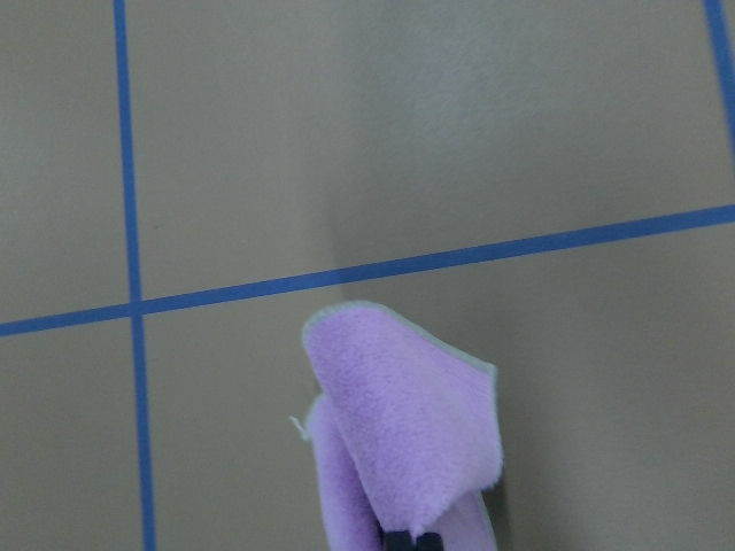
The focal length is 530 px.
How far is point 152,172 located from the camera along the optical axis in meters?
0.391

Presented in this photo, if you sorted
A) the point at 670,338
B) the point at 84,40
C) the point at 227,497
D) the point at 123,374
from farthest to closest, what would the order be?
the point at 84,40 → the point at 123,374 → the point at 227,497 → the point at 670,338

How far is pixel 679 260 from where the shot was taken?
1.009 feet

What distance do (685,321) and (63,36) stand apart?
0.490 metres

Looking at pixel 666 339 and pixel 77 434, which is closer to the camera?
pixel 666 339

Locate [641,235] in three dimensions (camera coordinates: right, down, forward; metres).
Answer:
(0.161, -0.022, 0.313)

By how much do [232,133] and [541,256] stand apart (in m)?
0.228

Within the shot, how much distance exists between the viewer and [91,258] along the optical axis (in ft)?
1.304

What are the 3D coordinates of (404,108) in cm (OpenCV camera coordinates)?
(2.4, -11.0, 35.2)

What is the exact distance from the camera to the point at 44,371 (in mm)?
399

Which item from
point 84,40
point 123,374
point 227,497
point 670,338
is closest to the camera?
point 670,338

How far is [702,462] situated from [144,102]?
43.7 centimetres

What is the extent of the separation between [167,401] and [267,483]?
0.092 meters

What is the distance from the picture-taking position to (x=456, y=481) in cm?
19.6

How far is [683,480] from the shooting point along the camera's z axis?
29.8 cm

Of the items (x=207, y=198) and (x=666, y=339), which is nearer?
(x=666, y=339)

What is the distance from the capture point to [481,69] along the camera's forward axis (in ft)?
1.123

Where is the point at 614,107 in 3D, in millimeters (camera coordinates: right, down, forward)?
(149, -101, 322)

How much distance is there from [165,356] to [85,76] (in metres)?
0.229

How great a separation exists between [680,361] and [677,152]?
0.122 meters

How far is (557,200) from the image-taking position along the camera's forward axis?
0.326m

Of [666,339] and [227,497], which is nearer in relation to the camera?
[666,339]

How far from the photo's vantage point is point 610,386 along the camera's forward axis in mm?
311
